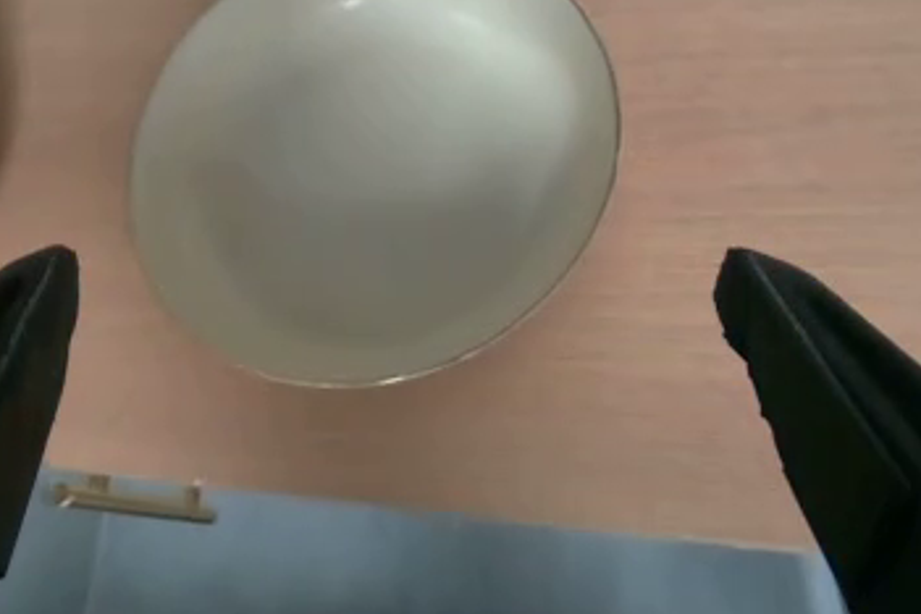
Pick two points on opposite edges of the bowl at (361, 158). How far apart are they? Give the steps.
True size: about 15.3 cm
Opposite edges: (135, 158), (617, 158)
Size in the image = 617 - 135 = 482 px
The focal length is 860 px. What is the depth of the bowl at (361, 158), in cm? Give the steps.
Distance from the camera = focal length * true size / size in the image = 860 * 15.3 / 482 = 27.3 cm
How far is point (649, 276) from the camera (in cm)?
26.2
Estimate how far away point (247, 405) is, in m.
0.290
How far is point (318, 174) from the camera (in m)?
0.300
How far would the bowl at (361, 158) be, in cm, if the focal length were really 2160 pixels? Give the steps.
Distance from the camera = focal length * true size / size in the image = 2160 * 15.3 / 482 = 68.6 cm
